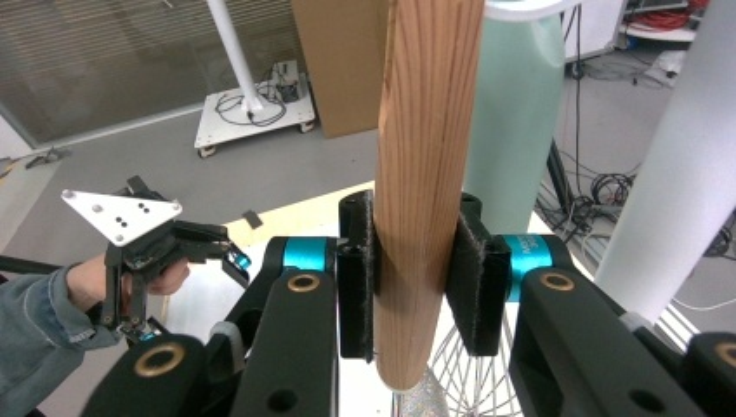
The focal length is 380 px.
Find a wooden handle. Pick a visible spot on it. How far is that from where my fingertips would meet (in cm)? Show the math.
Where the fingertips would meet: pixel (398, 229), depth ≈ 11.2 cm
Wooden handle: pixel (433, 42), depth ≈ 6.6 cm
Ahead = object depth − fingertip depth = 6.6 − 11.2 = -4.6 cm
Right of the fingertips ≈ 0.2 cm
Down from the fingertips ≈ -3.5 cm
Distance = √(ahead² + right² + down²) = √((-4.6)² + 0.2² + (-3.5)²) = 5.8 cm
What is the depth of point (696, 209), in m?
0.08
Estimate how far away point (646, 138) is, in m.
1.66
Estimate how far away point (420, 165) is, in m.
0.08
